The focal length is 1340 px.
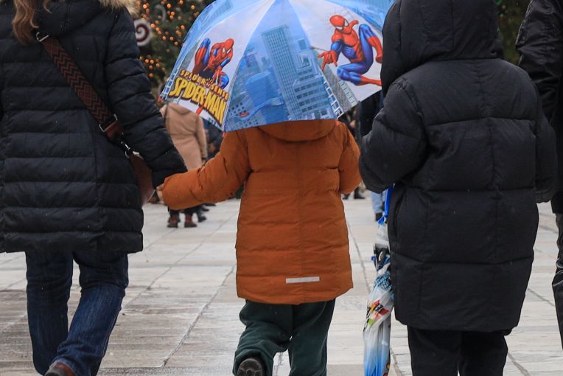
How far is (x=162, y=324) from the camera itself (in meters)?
8.16

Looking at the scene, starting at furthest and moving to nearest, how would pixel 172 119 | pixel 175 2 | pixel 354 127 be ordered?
1. pixel 354 127
2. pixel 175 2
3. pixel 172 119

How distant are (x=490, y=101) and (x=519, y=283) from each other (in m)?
0.58

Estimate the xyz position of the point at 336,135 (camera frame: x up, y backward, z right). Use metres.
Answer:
(0.20, -5.09, 0.21)

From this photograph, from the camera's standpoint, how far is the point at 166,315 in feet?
28.1

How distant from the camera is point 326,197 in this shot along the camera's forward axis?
195 inches

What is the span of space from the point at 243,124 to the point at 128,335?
3250 millimetres

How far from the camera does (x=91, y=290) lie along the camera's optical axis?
17.1 feet

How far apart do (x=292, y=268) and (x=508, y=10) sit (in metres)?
25.3

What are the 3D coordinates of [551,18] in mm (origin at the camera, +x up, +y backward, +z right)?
(574, -4512, 913)

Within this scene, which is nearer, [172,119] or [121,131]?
[121,131]

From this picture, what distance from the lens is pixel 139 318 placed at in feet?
27.8

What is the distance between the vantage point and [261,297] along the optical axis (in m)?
4.88

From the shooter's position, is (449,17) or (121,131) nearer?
(449,17)

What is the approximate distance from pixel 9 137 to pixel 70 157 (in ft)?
0.83

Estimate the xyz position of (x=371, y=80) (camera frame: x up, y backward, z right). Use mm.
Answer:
(394, -4918, 332)

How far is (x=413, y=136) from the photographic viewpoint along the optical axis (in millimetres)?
4087

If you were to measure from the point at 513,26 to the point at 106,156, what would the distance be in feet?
85.1

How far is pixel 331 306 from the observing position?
16.8 feet

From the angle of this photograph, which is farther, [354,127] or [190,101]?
[354,127]

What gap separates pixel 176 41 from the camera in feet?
71.3

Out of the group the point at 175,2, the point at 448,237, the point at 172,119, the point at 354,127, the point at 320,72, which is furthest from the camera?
the point at 354,127

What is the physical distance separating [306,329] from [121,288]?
2.52 feet
